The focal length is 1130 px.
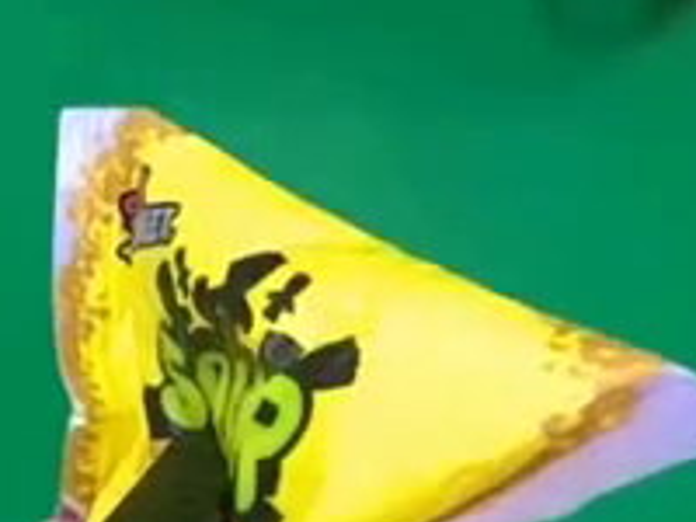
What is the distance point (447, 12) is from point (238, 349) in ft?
0.511

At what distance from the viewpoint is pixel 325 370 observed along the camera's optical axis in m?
0.085

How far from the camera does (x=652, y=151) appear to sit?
0.799 feet

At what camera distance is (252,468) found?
84 mm

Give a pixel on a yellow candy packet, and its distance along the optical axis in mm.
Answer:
(353, 391), 83 mm

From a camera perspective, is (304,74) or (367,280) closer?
(367,280)

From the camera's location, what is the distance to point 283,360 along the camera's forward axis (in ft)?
0.291

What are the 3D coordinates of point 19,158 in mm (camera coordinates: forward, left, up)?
(211, 63, 20)

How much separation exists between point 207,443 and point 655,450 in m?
0.038

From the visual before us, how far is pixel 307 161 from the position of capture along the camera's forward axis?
0.226 metres

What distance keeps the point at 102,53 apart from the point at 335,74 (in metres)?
0.046

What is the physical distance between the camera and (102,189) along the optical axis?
116 millimetres

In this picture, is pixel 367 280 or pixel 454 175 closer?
pixel 367 280

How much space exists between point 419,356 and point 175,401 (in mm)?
29

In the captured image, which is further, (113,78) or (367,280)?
(113,78)

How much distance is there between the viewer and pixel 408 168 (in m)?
0.231

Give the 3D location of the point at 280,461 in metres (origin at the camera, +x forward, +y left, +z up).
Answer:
(0.083, 0.005, -0.015)

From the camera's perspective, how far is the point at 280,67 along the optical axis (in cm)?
22.6
